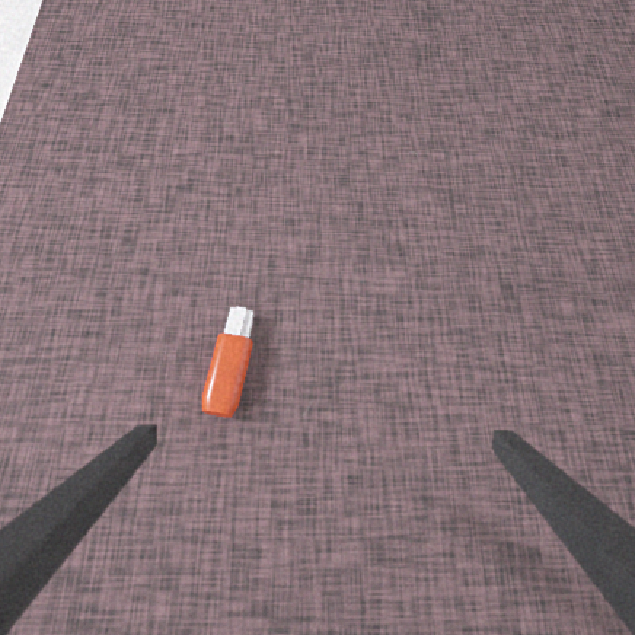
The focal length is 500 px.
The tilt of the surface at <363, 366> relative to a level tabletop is 0 degrees.
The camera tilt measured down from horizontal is 68 degrees.
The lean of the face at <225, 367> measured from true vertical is 89 degrees.
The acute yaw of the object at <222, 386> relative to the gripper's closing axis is 82 degrees.
